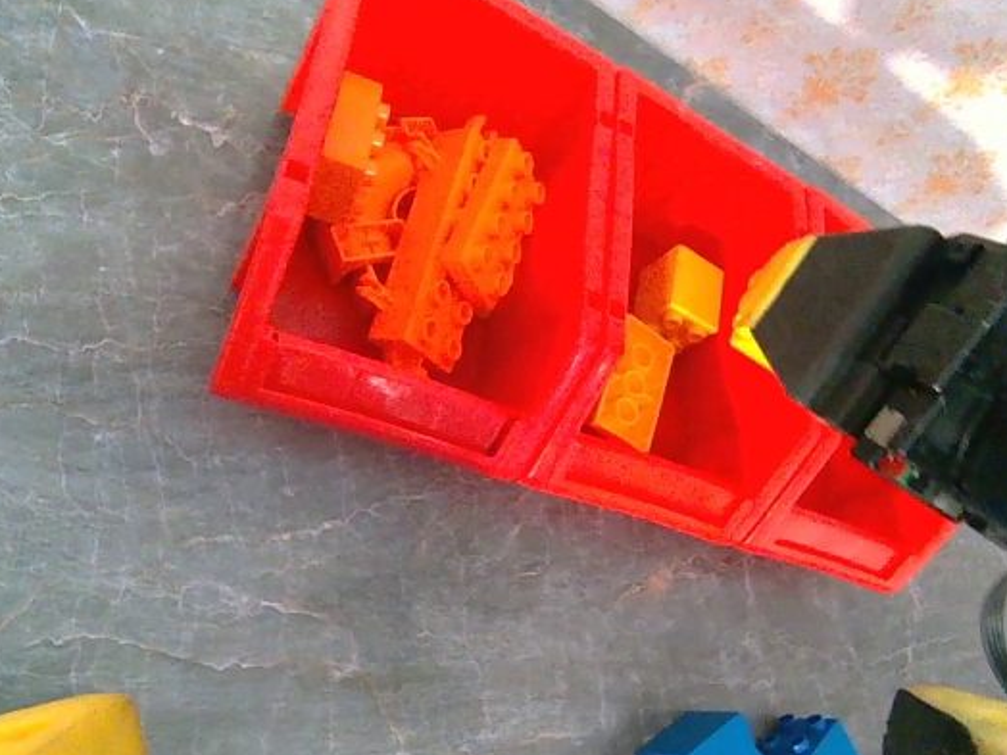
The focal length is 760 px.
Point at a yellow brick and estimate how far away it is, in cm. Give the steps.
Position in the image: (677, 302)
Endpoints: (648, 268), (717, 323)
Span in pixels = √((717 - 648)² + (323 - 268)²) = 88 px
Actual span ≈ 4.6 cm
Depth = focal length · actual span / span in pixels = 760 · 4.6 / 88 = 39.7 cm
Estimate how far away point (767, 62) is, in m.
0.516
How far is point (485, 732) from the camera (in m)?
0.295
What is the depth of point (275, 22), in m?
0.335
